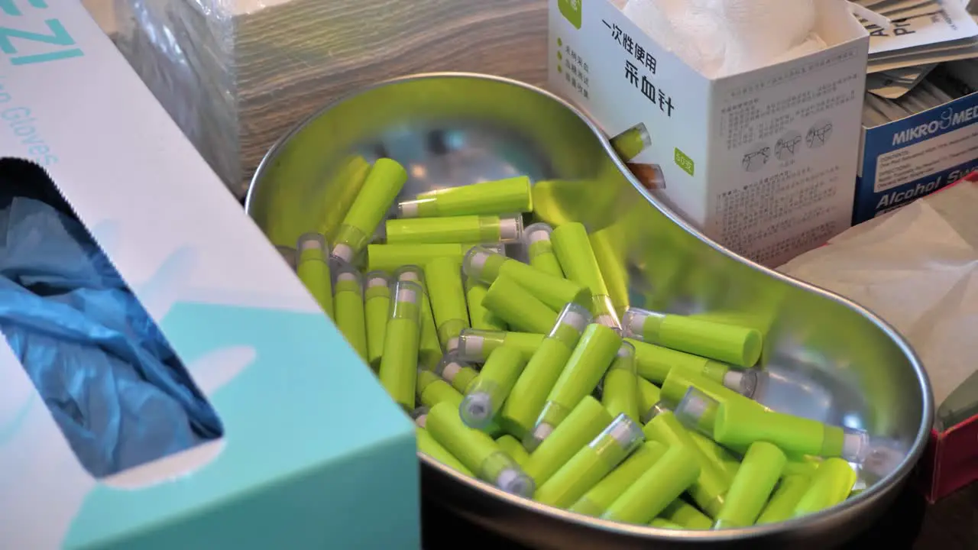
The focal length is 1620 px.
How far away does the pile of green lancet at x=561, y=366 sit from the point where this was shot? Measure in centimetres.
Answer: 43.5 cm.
